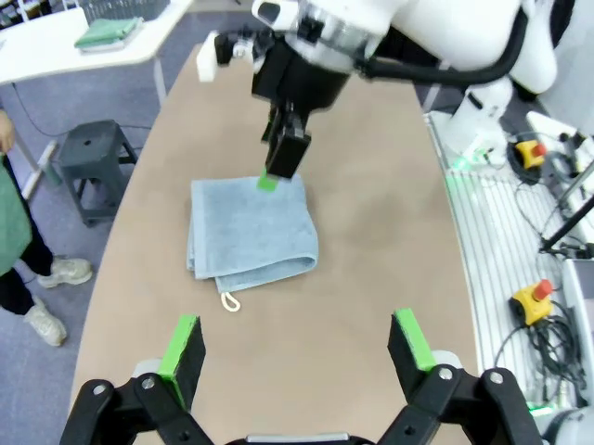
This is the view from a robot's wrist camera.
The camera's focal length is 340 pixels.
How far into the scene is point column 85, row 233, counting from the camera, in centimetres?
146.8 cm

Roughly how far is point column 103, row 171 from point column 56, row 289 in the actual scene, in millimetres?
633 mm

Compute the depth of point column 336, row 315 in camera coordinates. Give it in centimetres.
46.8 cm

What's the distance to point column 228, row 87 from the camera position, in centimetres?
72.5 cm

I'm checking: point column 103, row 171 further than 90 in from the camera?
no

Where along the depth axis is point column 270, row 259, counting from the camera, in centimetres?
50.1 cm

